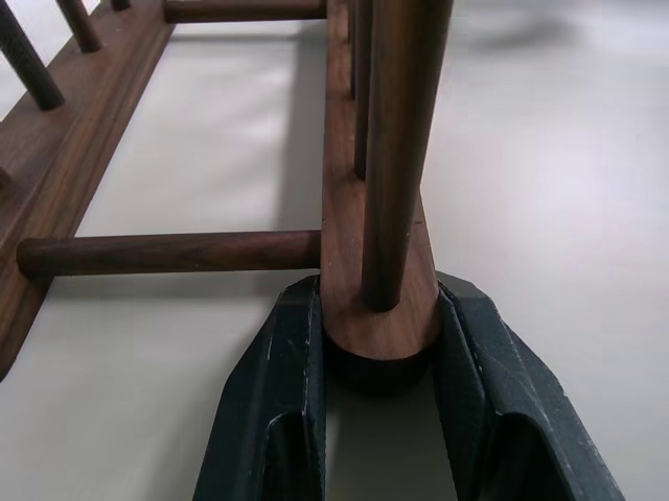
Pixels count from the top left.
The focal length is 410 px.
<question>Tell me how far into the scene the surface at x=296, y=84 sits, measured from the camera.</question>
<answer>Approximately 6.7 inches.</answer>
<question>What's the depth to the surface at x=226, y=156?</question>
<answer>Approximately 5.6 inches.</answer>
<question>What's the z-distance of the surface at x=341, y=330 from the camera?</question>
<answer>Approximately 3.1 inches.</answer>
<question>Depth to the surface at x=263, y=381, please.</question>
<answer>Approximately 2.5 inches.</answer>
